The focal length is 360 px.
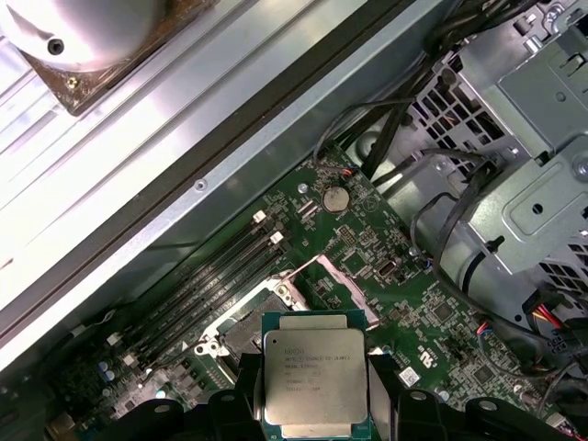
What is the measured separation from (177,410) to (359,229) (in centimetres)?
21.1

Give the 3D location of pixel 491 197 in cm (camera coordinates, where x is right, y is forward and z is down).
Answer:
(11.2, 20.4, -1.6)

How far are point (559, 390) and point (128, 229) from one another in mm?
328

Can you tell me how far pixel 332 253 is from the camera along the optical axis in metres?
0.289

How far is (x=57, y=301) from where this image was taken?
0.143m

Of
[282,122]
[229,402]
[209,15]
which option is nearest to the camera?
[229,402]

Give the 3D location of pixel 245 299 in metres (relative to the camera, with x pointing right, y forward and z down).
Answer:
(-0.038, 0.289, 0.058)

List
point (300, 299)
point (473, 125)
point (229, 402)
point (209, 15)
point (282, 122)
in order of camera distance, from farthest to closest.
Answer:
1. point (209, 15)
2. point (300, 299)
3. point (473, 125)
4. point (282, 122)
5. point (229, 402)

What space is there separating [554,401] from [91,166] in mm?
421

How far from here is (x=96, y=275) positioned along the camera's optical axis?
144 millimetres

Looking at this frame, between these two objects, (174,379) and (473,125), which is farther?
(174,379)

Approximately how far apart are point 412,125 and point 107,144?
0.257 m

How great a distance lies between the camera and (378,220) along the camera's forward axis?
0.288m

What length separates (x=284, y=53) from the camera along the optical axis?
30.2 cm

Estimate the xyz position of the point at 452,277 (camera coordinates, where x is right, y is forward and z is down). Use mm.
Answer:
(130, 296, 43)

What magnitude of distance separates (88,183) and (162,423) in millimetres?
267

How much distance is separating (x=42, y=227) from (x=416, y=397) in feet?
1.071

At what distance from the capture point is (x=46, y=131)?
308 mm

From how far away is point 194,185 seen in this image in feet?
0.468

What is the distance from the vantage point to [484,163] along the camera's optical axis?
22.5cm

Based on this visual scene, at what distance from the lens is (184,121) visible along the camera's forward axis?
0.999 feet

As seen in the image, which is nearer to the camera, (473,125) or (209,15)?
(473,125)

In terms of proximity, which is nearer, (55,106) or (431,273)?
(431,273)
